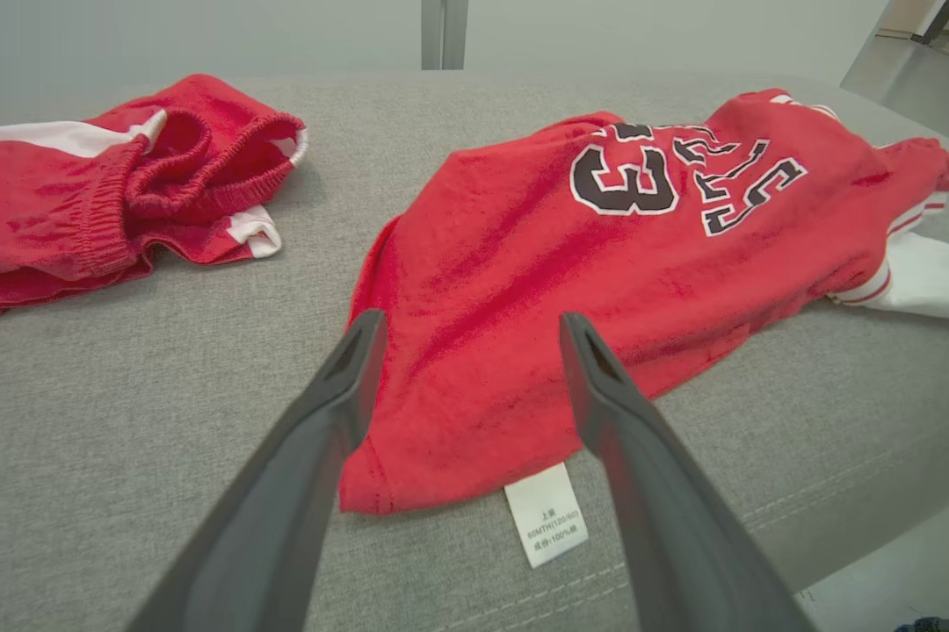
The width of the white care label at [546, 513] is 1.0 inches.
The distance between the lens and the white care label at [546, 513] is 6.5 inches.
